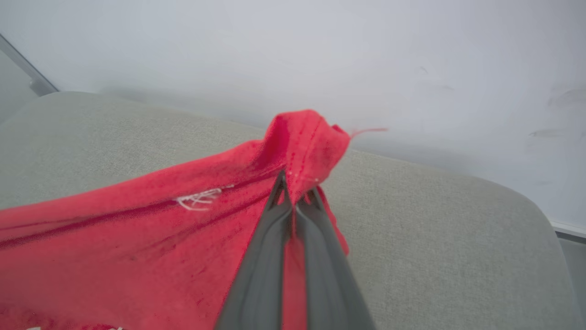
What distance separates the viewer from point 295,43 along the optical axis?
390 mm

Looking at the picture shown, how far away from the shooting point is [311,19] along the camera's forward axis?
35.2 cm

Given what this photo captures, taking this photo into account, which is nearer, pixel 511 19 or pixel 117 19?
pixel 511 19

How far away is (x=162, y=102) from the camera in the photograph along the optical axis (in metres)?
0.62

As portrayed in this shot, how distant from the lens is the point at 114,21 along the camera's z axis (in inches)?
17.68

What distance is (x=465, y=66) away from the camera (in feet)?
1.13

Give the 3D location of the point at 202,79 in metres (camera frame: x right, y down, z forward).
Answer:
(-0.208, -0.192, 0.512)

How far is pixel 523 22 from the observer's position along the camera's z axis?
0.28 metres

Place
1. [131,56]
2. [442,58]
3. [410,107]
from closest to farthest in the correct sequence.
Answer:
[442,58]
[410,107]
[131,56]

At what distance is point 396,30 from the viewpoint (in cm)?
33.2

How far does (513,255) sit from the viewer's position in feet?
0.94

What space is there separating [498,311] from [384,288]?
0.14m

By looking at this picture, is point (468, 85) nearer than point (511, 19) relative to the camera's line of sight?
No

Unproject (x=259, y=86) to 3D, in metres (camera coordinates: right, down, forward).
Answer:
(-0.072, -0.165, 0.487)

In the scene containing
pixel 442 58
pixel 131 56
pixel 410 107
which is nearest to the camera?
pixel 442 58

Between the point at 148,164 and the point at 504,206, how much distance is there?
572mm

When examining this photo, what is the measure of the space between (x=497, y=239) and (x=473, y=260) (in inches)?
2.18

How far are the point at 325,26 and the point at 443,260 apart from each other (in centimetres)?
37.9

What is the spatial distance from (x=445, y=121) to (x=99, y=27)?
2.499ft

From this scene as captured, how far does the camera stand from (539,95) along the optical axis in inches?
13.52

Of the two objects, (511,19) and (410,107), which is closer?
(511,19)

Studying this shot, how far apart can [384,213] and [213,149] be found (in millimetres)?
294

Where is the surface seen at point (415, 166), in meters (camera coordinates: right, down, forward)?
(0.206, 0.007, 0.373)
